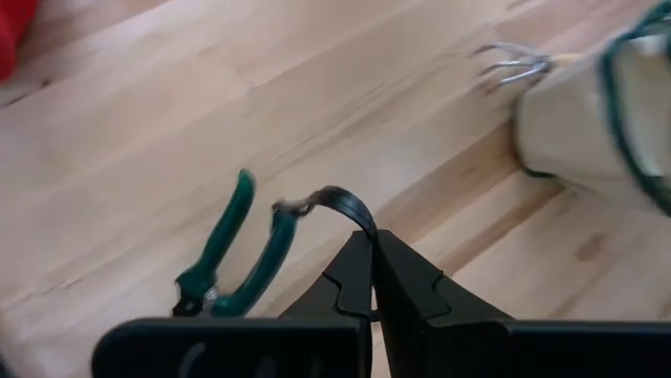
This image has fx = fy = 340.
> Distance of point (18, 305) from the lens? Roughly is fine. Write numbers in words.
twenty-three centimetres
> Distance between point (449, 269) and point (18, 305) please
Roughly is fine. Write numbers in words.
thirty-two centimetres
> How far apart are point (139, 53) and point (209, 91) in real space, point to point? Roughly is fine. Write numbers in words.
six centimetres
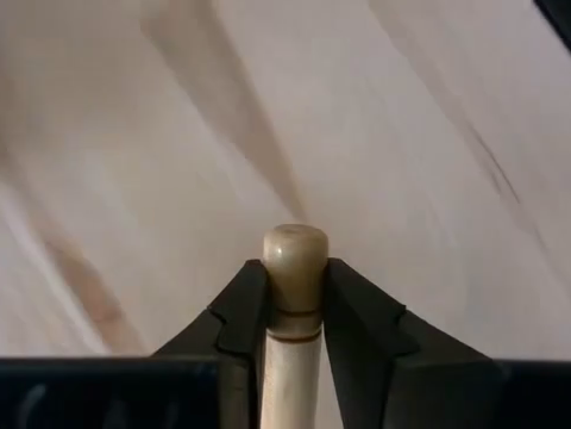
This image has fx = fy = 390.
> Distance of point (414, 219) from the lens? Roughly is fine. Write numbers in words.
sixteen centimetres
> Distance between point (18, 335) and point (249, 109) please
Roughly is fine. Write numbers in words.
fifteen centimetres
> How far apart are point (414, 219) and point (414, 285) in real space, point to point? Roughly is fine. Write numbers in words.
three centimetres
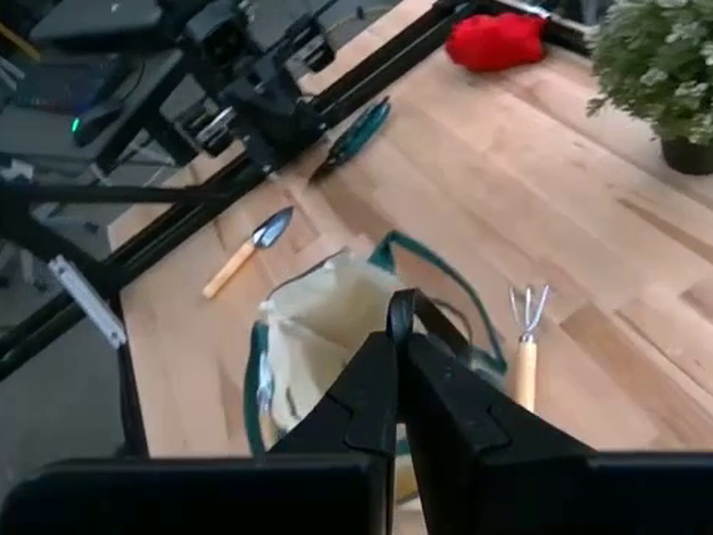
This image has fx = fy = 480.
> Distance of point (153, 409) from the lens? Roughly is fine. Write numbers in words.
sixty-one centimetres
> Distance between point (198, 128) and point (153, 409) please
Roughly is fine. Write numbers in words.
thirty-five centimetres
> How far apart are point (30, 452) and point (61, 40) in real space, point to point? Roughly is fine. Write numbers in words.
one hundred sixty centimetres
